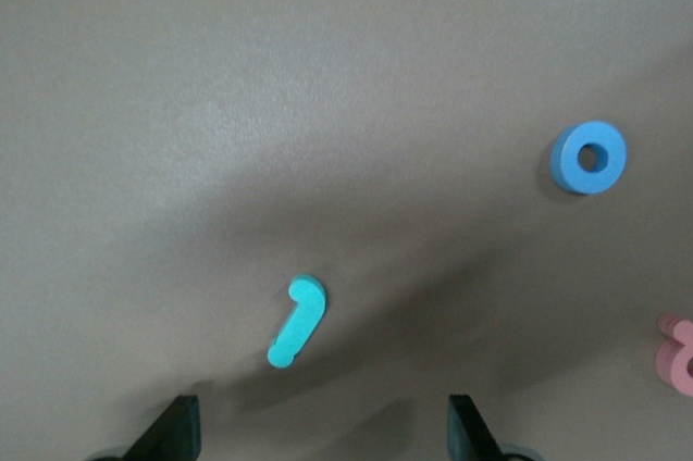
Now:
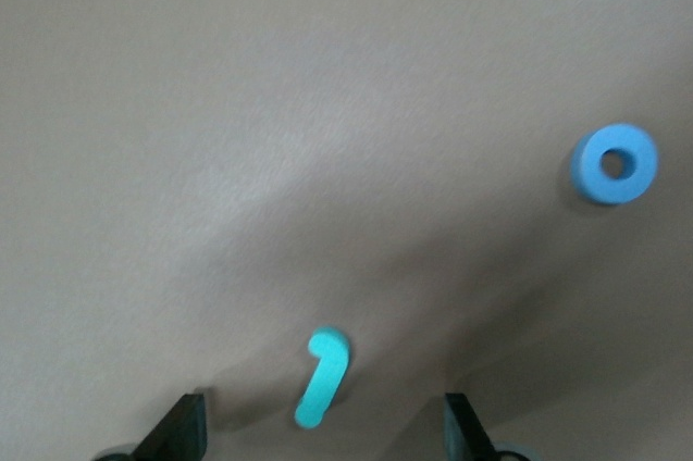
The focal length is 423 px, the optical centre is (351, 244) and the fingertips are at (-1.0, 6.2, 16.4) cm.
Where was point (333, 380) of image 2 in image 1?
[309, 324]
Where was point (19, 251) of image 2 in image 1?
out of view
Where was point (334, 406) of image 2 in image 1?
[309, 349]
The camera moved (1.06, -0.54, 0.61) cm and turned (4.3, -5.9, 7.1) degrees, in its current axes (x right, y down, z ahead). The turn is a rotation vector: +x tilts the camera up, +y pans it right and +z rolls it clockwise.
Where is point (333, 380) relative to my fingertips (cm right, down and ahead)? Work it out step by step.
Match in image 1: (309, 324)
Lens distortion: small
Corrected for the turn = (309, 324) rotated by (-4.3, 5.9, -7.1) degrees = (365, 359)
Shift in x = 365 - 333 = 32 px
Pixels from centre = 365 - 351 = 14 px
Depth = (focal length × move right - pixels from centre × move ahead) / shift = (423 × 1.06 - 14 × 0.61) / 32 = (448.38 - 8.54) / 32 = 439.84 / 32 = 13.7 cm
Right of the camera = (x - centre x) × depth / focal length = (333 - 351) × 13.7 / 423 = -0.6 cm
Down from the camera = (y - centre y) × depth / focal length = (380 - 244) × 13.7 / 423 = 4.4 cm
Offset = (right, down, depth) - fingertips = (-0.6, 4.4, 13.7) - (-1.0, 6.2, 16.4) = (0.4, -1.8, -2.7) cm
Between the fingers? no
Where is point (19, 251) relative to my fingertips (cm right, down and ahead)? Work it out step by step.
Match in image 1: out of view, so can't triangulate
Estimated depth ≈ 14.7 cm
Right of the camera ≈ -11.7 cm
Down from the camera ≈ 0.2 cm
Offset = (right, down, depth) - fingertips = (-11.7, 0.2, 14.7) - (-1.0, 6.2, 16.4) = (-10.7, -6.0, -1.7) cm
Between the fingers? no
